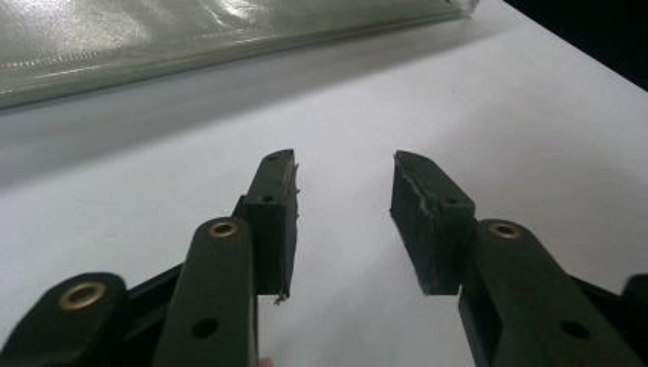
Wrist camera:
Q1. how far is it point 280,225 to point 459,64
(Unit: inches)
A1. approx 11.4 in

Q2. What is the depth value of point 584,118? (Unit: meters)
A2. Maybe 0.318 m.

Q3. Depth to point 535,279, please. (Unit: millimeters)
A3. That's 61 mm.

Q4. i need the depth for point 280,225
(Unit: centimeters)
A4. About 8.1 cm.

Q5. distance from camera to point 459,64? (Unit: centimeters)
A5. Roughly 30.6 cm.

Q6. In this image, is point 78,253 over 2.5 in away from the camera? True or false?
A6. true

